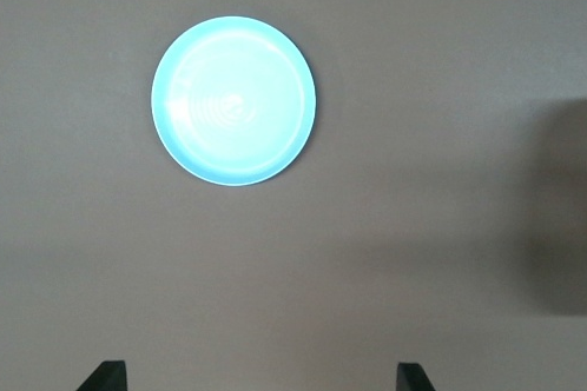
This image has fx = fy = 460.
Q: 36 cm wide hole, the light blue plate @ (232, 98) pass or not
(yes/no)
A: Yes.
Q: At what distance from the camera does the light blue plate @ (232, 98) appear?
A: Roughly 0.521 m from the viewpoint.
